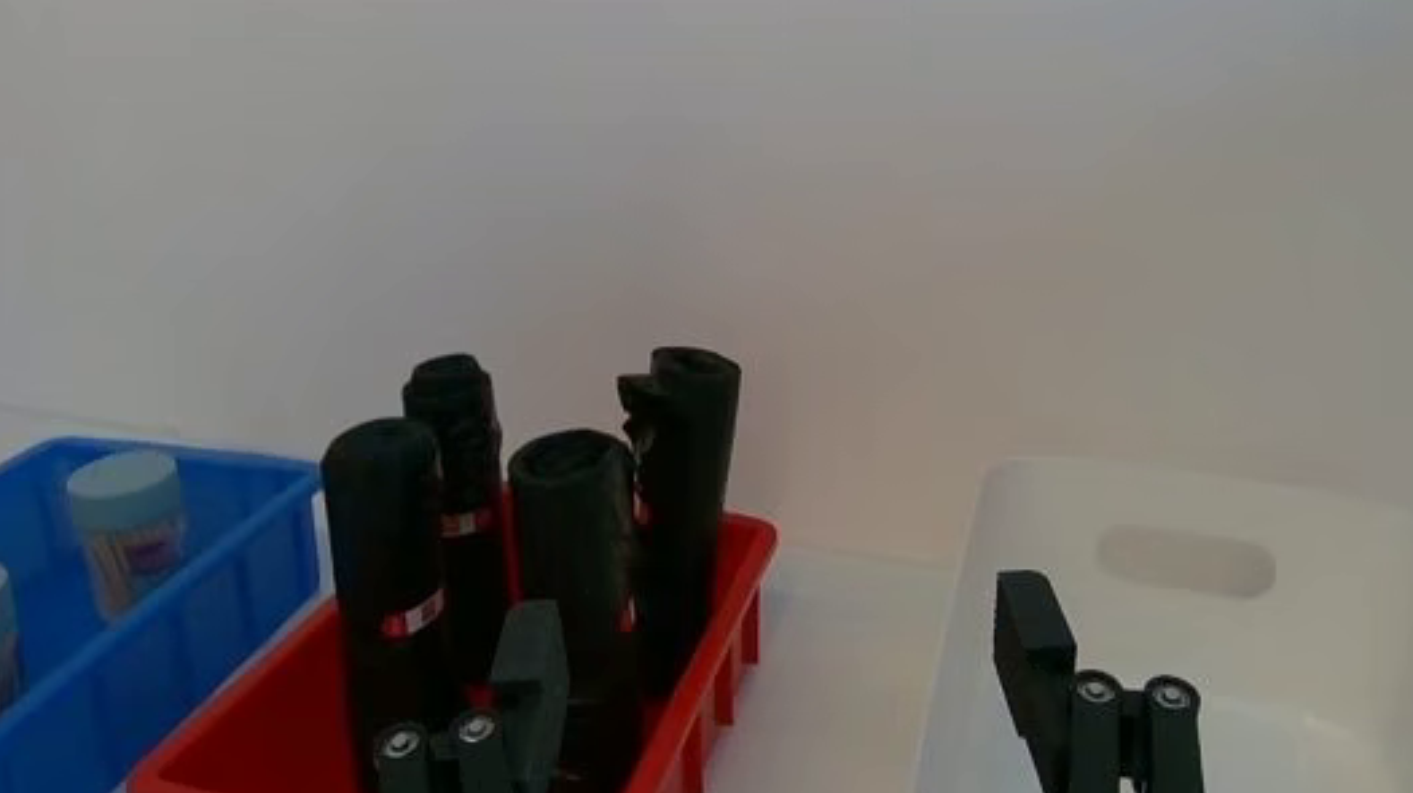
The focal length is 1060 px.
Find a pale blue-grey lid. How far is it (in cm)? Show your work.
Pixel: (124, 490)
Endpoints: (115, 456), (131, 527)
Span in pixels = √((131 − 115)² + (527 − 456)²) = 73 px
Real span ≈ 3.8 cm
Distance = focal length × real span / span in pixels = 1060 × 3.8 / 73 = 55.2 cm
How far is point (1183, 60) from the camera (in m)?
0.481
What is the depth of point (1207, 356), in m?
0.521
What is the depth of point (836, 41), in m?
0.528
